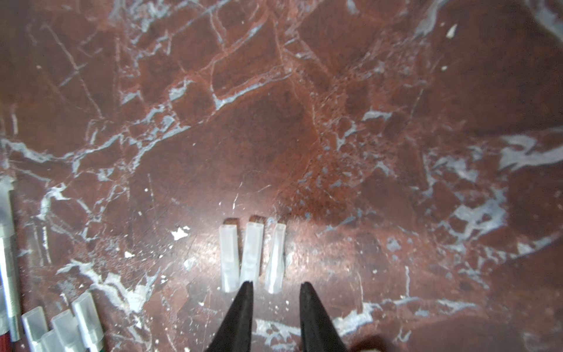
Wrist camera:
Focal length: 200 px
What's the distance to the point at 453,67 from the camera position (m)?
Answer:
0.101
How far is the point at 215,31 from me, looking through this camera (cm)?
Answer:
11.6
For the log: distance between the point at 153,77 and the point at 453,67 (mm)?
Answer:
171
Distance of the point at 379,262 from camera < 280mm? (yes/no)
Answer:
Yes
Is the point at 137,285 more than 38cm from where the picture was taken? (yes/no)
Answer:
No
